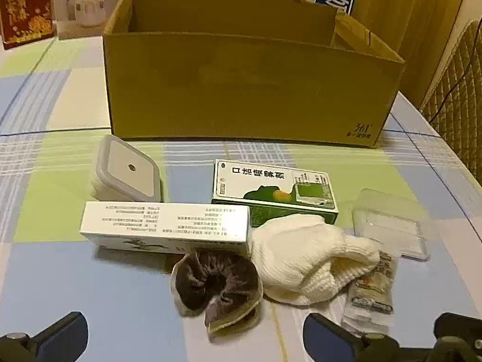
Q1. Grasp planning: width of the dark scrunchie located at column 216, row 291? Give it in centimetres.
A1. 6.2

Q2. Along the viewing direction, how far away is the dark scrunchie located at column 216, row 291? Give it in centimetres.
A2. 24.9

